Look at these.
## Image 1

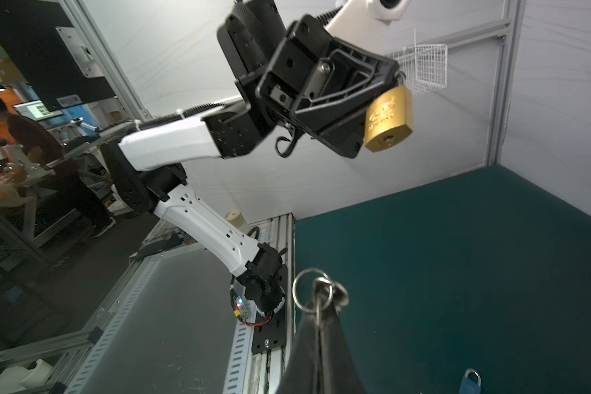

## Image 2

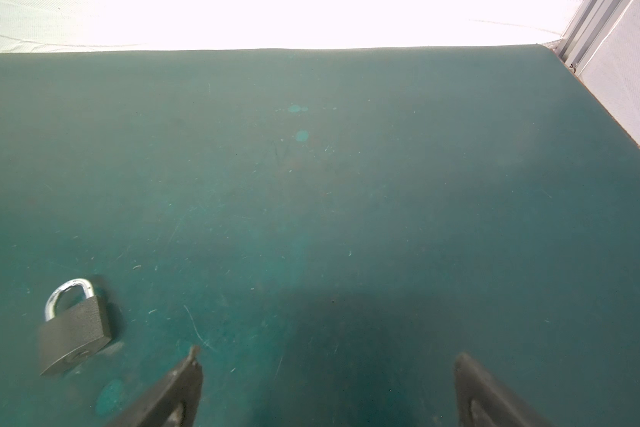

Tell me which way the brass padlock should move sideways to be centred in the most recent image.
Right
